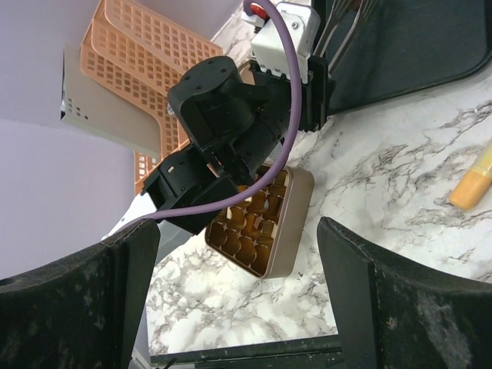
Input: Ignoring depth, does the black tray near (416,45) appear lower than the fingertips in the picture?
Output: Nope
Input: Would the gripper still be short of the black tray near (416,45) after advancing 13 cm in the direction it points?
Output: Yep
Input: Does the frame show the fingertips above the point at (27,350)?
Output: Yep
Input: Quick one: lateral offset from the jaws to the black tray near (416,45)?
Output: 22.7 cm to the right
